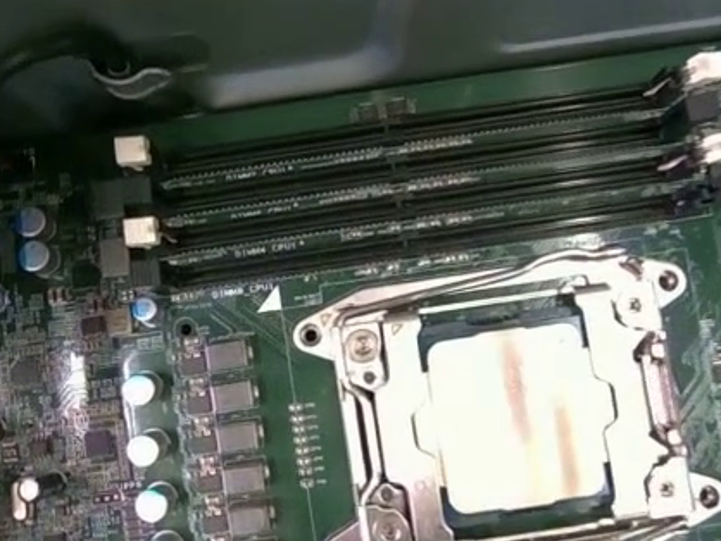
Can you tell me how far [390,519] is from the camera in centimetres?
16.9

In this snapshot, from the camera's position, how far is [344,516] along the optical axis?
171 mm

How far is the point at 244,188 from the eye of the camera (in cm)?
17.6

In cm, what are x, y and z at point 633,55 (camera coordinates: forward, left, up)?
(18.6, -7.3, 5.7)

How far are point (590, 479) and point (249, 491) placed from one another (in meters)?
0.086

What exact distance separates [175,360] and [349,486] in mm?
55

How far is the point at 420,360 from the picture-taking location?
0.173 meters

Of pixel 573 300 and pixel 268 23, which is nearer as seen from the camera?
pixel 268 23

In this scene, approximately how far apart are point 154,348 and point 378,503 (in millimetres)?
70

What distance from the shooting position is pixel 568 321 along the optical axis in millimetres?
176

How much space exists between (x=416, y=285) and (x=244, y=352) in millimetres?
47

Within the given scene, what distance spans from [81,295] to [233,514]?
6.8cm

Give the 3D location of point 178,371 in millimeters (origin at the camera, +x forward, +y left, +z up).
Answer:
(172, 47, -26)

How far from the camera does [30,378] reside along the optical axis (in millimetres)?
171

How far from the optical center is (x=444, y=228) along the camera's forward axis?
0.589 feet

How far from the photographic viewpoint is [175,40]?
151 mm

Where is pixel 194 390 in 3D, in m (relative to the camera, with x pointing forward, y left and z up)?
(0.172, 0.043, -0.031)

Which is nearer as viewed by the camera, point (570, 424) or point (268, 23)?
point (268, 23)

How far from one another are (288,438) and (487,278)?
0.066 metres

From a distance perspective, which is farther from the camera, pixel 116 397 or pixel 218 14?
pixel 116 397

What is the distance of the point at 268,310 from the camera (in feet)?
0.577
